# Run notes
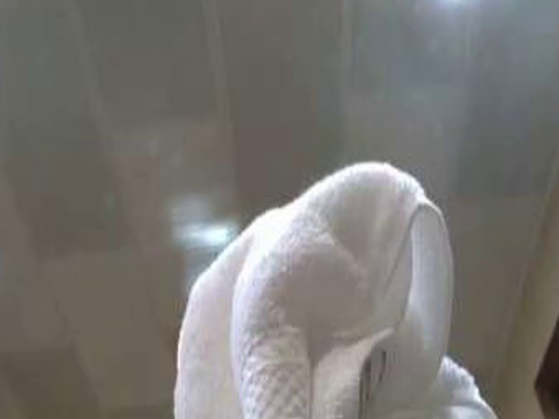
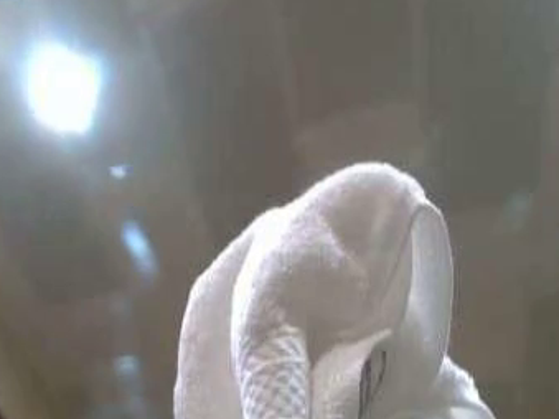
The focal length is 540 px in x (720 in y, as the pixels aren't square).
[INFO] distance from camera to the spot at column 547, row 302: 1.5 m.
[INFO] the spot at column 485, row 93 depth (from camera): 1.2 m.
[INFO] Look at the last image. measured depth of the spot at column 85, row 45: 1.2 m.
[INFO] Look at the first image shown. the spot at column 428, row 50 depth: 1.2 m.
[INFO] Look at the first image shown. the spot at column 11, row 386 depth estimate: 1.7 m.
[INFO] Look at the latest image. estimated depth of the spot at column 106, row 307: 1.6 m.
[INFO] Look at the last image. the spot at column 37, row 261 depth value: 1.5 m.
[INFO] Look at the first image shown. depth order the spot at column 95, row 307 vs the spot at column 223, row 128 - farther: The spot at column 95, row 307.
